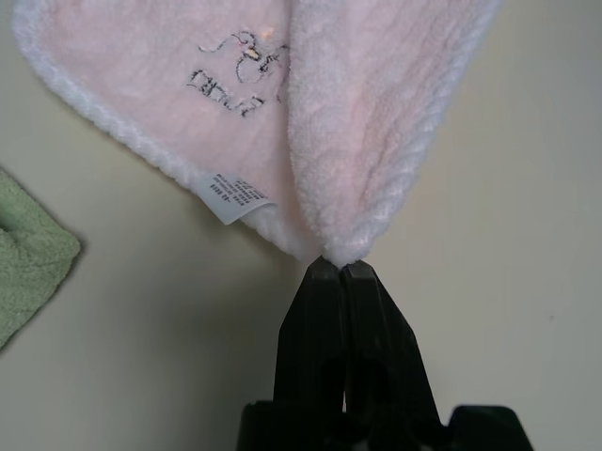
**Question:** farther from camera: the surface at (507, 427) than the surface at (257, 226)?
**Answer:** no

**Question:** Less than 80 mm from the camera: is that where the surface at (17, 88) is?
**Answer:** no

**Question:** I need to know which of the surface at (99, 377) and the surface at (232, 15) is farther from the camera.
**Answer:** the surface at (232, 15)

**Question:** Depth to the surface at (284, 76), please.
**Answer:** approximately 179 mm

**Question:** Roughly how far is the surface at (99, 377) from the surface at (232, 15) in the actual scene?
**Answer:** approximately 180 mm

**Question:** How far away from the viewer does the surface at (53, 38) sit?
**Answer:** approximately 172 mm

